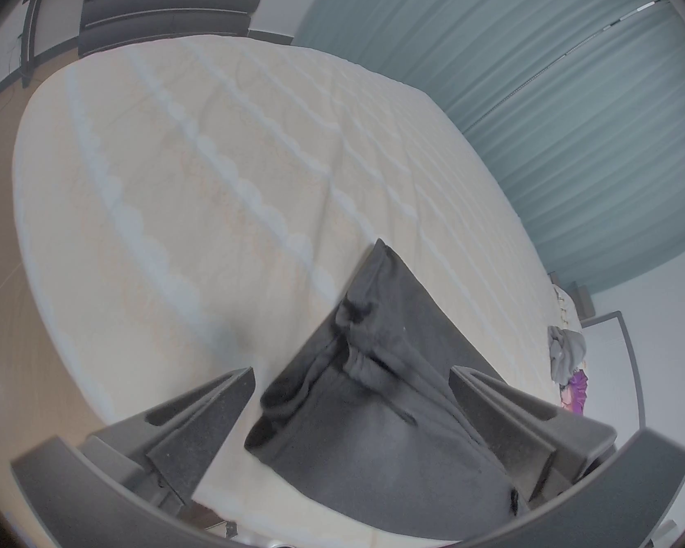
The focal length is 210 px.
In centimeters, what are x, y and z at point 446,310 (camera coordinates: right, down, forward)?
(11.9, 4.3, 22.7)

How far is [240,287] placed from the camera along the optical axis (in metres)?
0.119

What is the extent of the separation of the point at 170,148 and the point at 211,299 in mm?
119

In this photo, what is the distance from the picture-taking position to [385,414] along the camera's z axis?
132mm

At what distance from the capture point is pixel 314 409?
0.361ft

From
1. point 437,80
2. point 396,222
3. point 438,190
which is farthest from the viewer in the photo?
point 437,80

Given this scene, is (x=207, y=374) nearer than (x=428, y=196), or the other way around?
(x=207, y=374)

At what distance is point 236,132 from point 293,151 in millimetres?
56

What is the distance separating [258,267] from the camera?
0.129m

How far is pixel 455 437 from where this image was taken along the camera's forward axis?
0.156 metres

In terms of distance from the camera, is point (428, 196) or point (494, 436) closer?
point (494, 436)

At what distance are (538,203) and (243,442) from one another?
1819mm

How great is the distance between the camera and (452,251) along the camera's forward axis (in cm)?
28.3

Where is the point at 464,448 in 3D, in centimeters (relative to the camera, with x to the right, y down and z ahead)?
(12.0, 17.6, 15.6)

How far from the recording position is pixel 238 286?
11.9 centimetres

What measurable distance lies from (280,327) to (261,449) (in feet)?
0.231

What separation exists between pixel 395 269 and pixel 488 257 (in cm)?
30.1

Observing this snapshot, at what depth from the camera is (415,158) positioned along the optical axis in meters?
0.339

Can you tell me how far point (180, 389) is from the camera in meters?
0.084

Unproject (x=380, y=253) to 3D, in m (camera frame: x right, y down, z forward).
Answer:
(0.034, -0.019, 0.190)

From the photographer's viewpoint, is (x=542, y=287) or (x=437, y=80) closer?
(x=542, y=287)

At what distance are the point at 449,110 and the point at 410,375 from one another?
1634mm

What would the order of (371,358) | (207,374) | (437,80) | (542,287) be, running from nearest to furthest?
(207,374)
(371,358)
(542,287)
(437,80)
